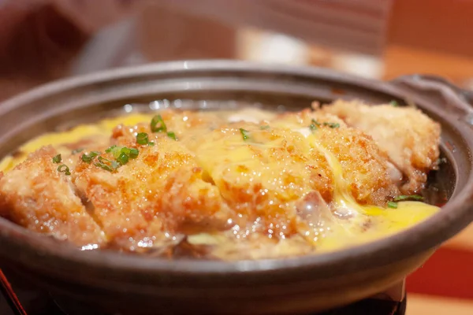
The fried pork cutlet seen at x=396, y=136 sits 10 in from the camera.
